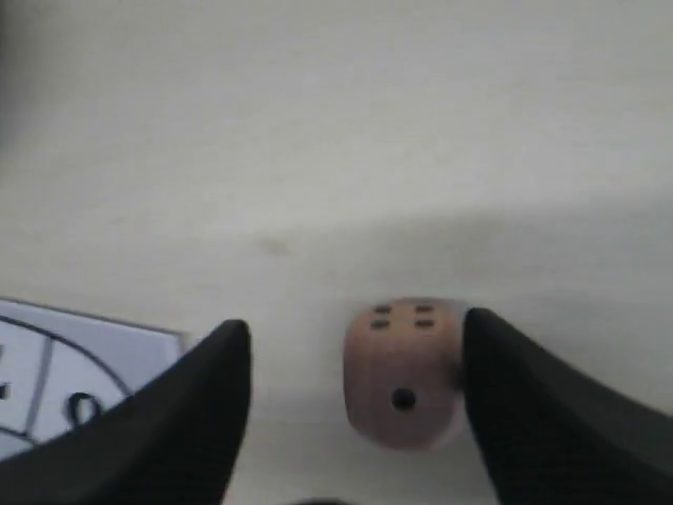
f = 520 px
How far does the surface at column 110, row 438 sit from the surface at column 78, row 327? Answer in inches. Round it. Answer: 6
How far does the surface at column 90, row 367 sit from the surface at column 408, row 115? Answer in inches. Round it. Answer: 6
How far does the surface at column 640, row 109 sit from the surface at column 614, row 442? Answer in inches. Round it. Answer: 5
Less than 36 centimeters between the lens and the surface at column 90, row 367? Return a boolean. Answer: True
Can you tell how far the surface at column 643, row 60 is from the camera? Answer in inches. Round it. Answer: 6
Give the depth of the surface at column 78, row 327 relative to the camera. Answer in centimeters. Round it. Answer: 20
